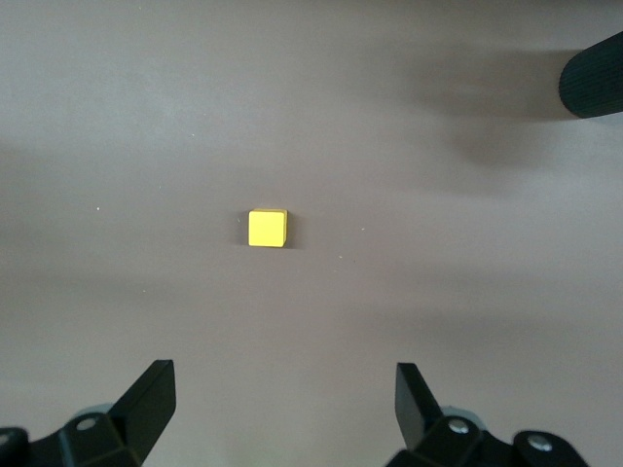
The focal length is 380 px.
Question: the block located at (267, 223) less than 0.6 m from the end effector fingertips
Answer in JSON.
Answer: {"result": true}

